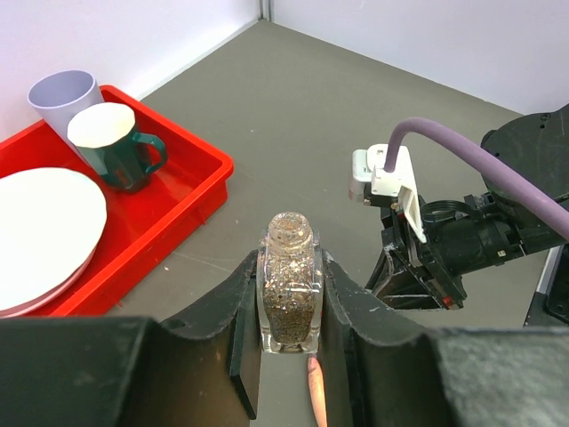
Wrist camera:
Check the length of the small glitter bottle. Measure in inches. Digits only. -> 1.8
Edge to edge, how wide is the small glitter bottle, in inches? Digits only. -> 0.8
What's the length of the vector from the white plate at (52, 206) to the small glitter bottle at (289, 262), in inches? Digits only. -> 19.5
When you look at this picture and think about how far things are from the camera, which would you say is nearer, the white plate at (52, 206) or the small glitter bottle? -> small glitter bottle
